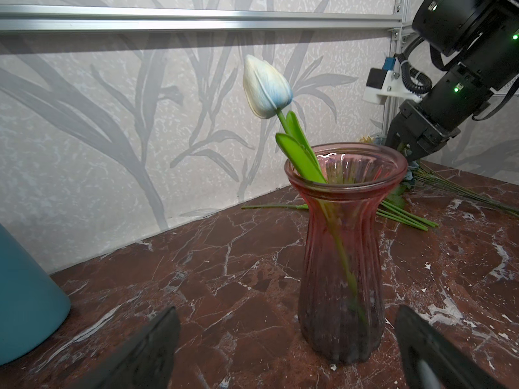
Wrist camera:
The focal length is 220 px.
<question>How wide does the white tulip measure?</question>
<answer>3.0 cm.</answer>
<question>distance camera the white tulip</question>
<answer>16.1 cm.</answer>
